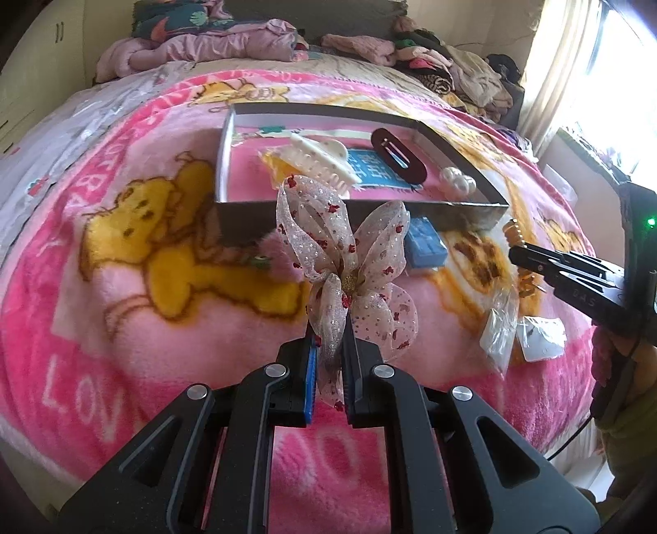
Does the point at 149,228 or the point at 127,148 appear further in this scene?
the point at 127,148

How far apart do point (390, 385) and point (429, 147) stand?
387mm

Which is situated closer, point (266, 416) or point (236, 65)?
point (266, 416)

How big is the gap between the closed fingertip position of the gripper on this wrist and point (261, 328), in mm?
45

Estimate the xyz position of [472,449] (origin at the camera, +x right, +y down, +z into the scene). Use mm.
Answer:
(35, 46, 41)

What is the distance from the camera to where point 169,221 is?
176 millimetres

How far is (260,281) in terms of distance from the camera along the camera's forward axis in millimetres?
168

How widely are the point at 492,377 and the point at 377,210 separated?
15.9cm

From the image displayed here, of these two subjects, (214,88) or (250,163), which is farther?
(214,88)

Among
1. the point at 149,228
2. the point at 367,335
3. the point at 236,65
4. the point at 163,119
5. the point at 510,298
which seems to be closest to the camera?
the point at 367,335

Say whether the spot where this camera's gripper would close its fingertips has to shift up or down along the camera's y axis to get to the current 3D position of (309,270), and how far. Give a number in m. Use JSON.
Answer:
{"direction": "up", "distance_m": 0.031}

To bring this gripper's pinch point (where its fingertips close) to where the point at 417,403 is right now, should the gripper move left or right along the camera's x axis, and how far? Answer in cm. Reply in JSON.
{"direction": "right", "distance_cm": 2.5}

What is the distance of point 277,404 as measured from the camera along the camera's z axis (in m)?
0.066

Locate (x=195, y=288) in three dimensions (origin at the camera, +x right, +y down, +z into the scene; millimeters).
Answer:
(-88, 17, 151)

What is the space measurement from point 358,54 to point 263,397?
178.2 centimetres

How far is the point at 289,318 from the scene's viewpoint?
158 millimetres

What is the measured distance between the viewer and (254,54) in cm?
85.8

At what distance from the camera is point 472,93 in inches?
48.25

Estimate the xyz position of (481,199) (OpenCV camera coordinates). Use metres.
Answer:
(0.197, -0.081, 0.274)

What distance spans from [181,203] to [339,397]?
197 mm

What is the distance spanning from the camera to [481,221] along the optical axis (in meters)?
0.241

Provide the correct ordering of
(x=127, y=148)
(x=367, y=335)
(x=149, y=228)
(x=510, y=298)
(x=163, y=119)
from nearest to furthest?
(x=367, y=335) → (x=149, y=228) → (x=510, y=298) → (x=127, y=148) → (x=163, y=119)

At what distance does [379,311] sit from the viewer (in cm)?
12.3

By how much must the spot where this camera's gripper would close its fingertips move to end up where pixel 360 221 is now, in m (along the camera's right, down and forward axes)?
(0.025, -0.065, 0.057)

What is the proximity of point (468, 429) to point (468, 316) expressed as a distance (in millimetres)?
158

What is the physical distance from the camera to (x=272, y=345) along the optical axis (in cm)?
14.5
